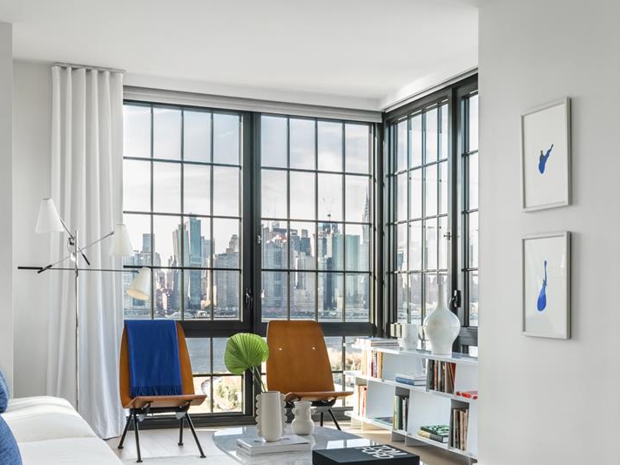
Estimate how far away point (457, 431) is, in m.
5.457
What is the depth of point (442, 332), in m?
5.730
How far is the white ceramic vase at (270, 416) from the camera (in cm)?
413.7
